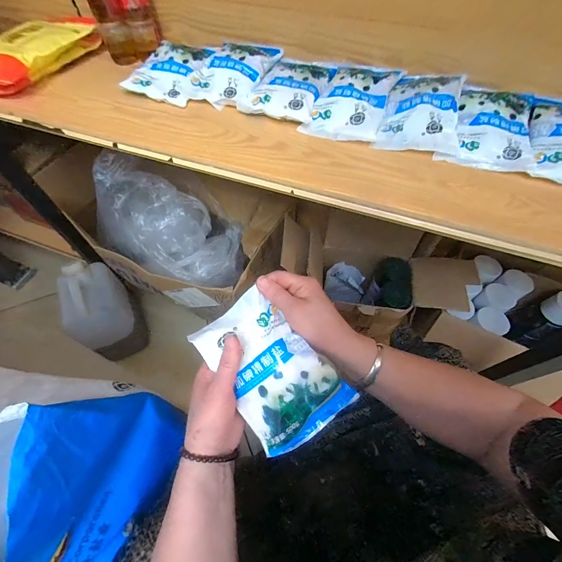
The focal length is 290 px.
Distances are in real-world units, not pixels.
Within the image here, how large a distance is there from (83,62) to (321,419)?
2.437 ft

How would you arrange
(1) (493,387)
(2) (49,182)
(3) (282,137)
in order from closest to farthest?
(1) (493,387) → (3) (282,137) → (2) (49,182)

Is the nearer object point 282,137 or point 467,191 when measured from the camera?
point 467,191

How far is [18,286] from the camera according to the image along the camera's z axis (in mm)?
1008

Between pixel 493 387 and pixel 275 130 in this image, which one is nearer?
pixel 493 387

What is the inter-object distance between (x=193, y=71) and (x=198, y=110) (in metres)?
0.08

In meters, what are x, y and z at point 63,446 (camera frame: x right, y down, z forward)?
(-0.202, 0.154, 0.267)

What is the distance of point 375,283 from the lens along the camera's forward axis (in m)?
0.69

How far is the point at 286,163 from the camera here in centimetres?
39.4

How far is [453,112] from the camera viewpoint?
0.40m

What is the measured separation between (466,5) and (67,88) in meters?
0.62

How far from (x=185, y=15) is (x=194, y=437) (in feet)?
2.23

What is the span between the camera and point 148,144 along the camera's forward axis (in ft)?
1.39

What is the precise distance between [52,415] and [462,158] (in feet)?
1.84

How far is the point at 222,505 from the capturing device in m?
0.27

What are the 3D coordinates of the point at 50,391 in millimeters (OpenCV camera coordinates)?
(-271, 129, 338)

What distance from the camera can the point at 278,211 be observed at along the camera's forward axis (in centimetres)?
63.4

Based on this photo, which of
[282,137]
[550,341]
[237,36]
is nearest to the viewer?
[282,137]

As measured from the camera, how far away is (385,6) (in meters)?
0.44

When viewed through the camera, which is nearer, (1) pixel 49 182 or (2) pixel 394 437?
(2) pixel 394 437

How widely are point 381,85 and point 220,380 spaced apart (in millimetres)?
475

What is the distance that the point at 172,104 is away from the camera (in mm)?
465

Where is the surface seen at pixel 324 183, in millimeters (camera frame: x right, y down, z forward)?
(58, -129, 381)
